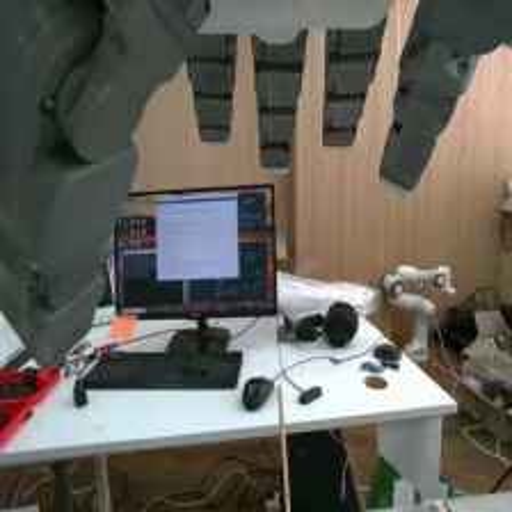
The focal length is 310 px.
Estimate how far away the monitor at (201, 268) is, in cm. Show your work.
Physical span ≈ 52.5 cm
Edges: (115, 271), (275, 266)
Span in the image = sqrt((275 - 115)^2 + (271 - 266)^2) = 160 px
Distance from the camera = focal length * physical span / span in the image = 310 * 52.5 / 160 = 101.7 cm
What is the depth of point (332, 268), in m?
2.49
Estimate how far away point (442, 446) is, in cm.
173.8
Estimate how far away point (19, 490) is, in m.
1.56
